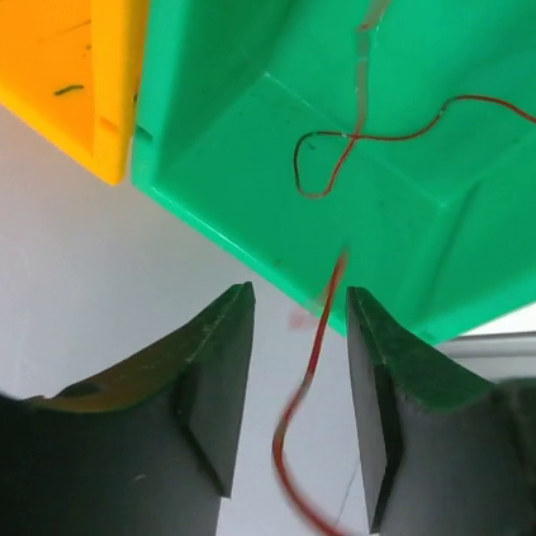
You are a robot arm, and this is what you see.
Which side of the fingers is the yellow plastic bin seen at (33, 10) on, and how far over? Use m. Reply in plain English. Measured left/right from the fingertips, the yellow plastic bin seen at (33, 10) sits 0.102 m to the left.
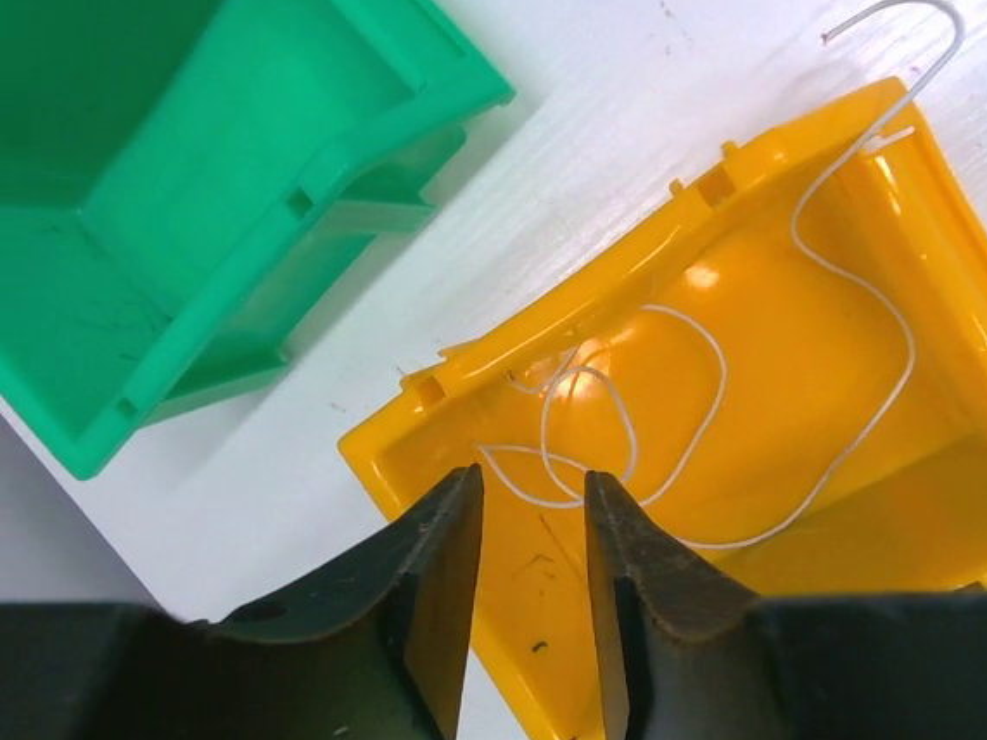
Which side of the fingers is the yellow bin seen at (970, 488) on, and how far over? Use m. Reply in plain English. Measured left/right from the fingertips, the yellow bin seen at (970, 488) sits 0.121 m to the right.
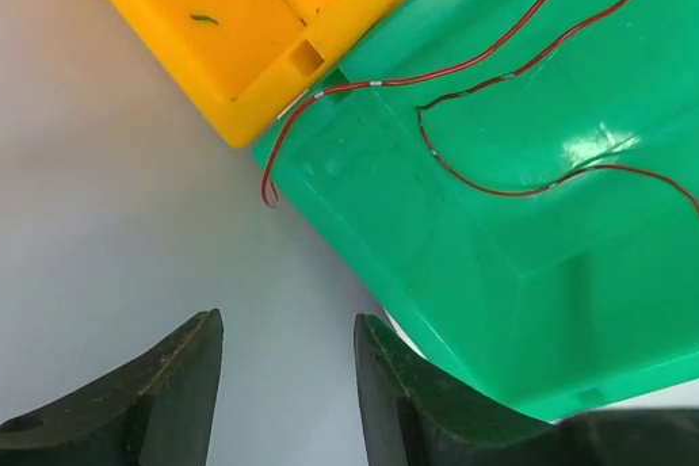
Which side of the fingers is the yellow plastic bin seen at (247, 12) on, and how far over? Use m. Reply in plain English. Measured left/right from the fingertips, the yellow plastic bin seen at (247, 12) sits 0.013 m to the left.
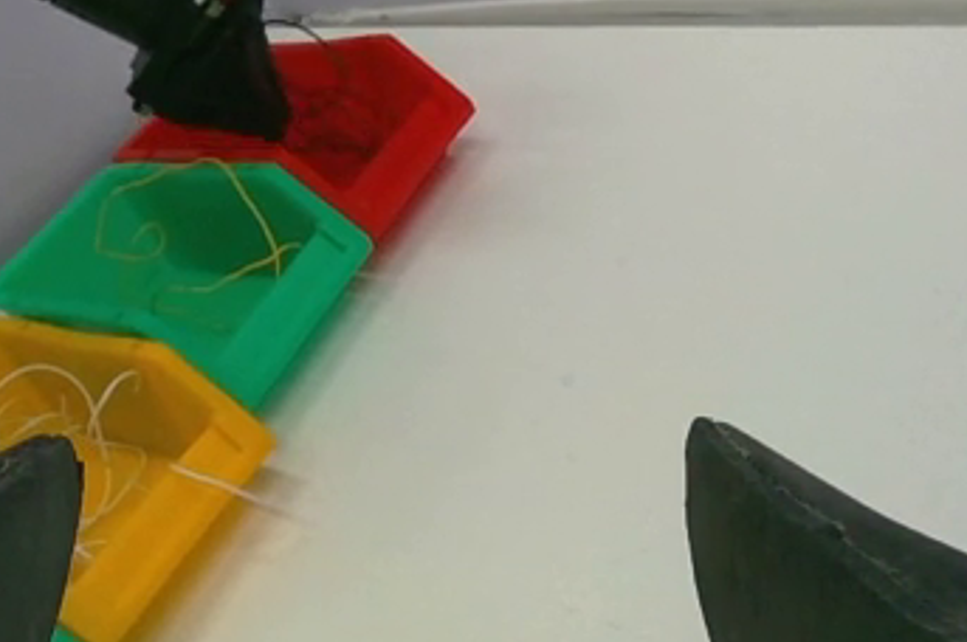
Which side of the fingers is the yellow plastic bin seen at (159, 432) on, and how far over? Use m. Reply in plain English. Measured left/right from the fingertips, the yellow plastic bin seen at (159, 432) sits 0.116 m to the left.
